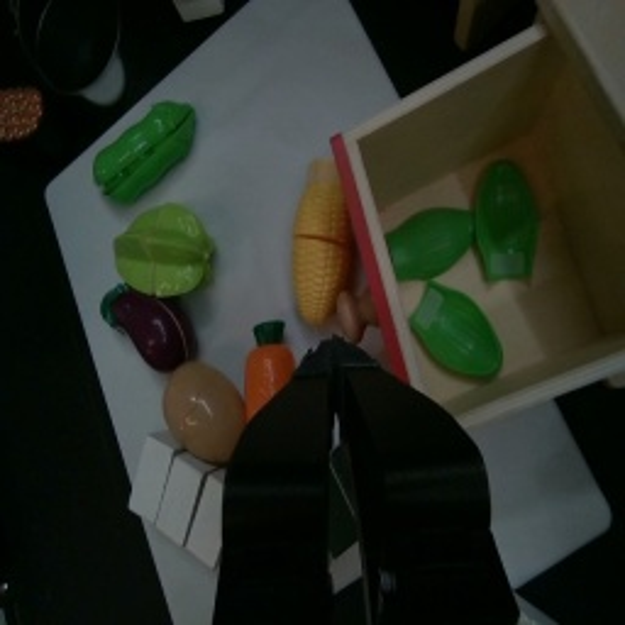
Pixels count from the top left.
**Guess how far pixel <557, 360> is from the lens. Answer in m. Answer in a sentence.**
The distance between the lens and pixel <557, 360> is 0.208 m.

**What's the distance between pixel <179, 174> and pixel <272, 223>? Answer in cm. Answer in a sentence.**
Measured point to point, pixel <179, 174> and pixel <272, 223> are 8.8 cm apart.

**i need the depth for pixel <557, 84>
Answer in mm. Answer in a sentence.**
In camera coordinates, pixel <557, 84> has a depth of 199 mm.

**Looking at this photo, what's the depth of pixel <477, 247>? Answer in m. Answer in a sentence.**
Along the camera's viewing axis, pixel <477, 247> is 0.248 m out.

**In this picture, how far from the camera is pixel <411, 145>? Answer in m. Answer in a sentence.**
Pixel <411, 145> sits 0.210 m from the camera.

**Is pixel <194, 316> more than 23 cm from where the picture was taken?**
yes

